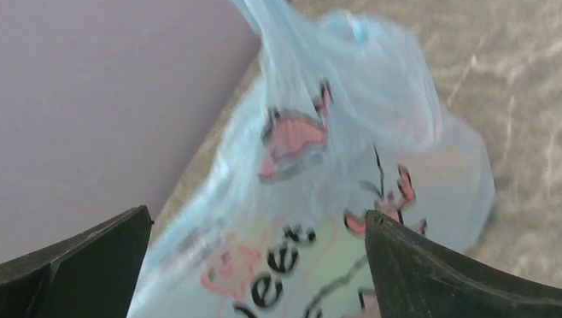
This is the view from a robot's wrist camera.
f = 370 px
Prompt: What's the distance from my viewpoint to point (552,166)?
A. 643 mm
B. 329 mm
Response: B. 329 mm

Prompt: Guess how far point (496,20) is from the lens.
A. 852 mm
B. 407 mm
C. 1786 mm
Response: B. 407 mm

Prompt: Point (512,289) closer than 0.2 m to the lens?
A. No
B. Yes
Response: B. Yes

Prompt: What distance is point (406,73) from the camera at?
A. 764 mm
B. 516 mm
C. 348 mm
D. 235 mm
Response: D. 235 mm

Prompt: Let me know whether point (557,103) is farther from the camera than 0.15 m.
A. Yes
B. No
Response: A. Yes

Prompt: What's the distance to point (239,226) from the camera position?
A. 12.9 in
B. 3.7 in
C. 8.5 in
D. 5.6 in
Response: C. 8.5 in

